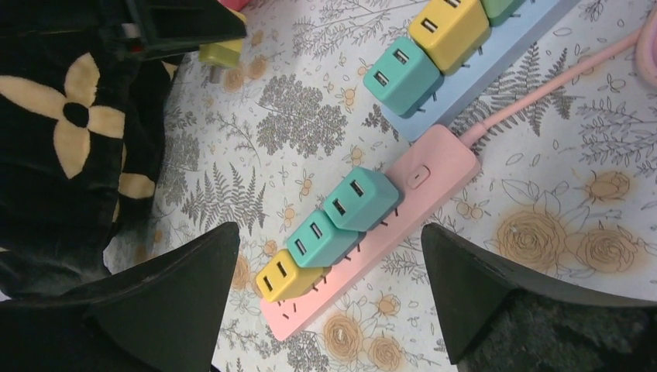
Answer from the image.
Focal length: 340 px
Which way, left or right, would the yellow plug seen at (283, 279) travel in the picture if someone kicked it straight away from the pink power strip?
Left.

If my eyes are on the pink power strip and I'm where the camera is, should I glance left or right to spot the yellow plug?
Left.

